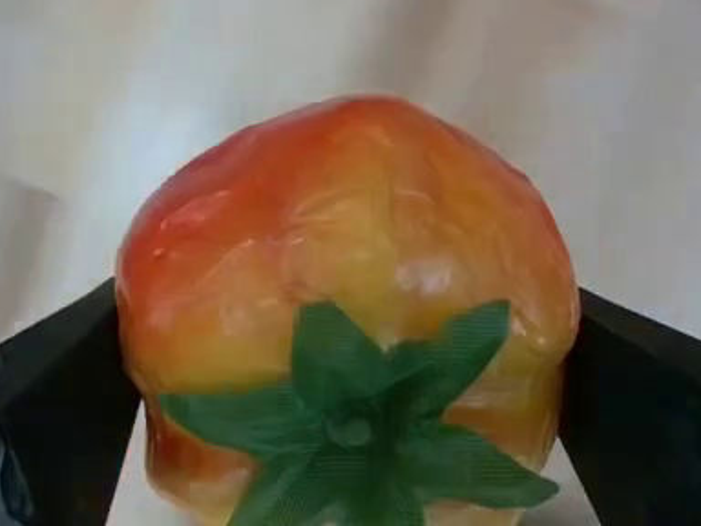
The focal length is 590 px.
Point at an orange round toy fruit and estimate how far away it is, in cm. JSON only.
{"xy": [347, 207], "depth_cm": 7.0}
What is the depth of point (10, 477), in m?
0.06
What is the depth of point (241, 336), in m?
0.07
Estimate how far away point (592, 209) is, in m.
0.26
